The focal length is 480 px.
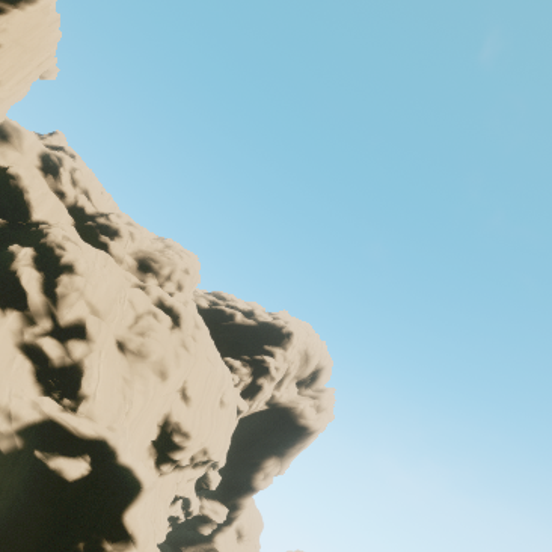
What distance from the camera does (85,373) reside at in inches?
1176

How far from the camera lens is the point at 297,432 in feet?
221

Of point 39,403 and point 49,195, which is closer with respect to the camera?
point 39,403

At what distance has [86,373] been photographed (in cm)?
2980

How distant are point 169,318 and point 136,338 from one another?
18.0 feet

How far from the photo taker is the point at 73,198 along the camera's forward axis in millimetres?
51551

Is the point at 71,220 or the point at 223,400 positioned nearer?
the point at 223,400

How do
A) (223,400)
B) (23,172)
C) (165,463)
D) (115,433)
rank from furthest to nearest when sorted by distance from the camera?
(23,172) > (223,400) > (165,463) > (115,433)

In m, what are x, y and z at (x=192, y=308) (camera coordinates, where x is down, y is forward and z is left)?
(3.35, 44.61, 7.58)

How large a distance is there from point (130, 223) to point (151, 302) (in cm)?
1404

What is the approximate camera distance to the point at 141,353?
115ft

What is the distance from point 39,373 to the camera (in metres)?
29.4

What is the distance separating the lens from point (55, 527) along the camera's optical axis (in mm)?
22645

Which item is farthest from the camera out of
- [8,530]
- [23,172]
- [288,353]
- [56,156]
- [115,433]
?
[288,353]

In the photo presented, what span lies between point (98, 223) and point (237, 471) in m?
39.2

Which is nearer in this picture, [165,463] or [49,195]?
[165,463]

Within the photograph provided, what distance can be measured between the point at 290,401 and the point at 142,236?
100 ft

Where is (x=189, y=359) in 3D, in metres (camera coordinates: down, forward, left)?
(6.83, 37.59, 6.75)

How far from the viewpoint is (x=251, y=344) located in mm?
60568

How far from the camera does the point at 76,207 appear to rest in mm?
51581

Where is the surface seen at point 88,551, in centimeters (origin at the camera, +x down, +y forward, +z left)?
(1358, 2223, 923)

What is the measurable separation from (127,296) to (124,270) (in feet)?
23.1

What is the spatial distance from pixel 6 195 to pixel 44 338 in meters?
18.7
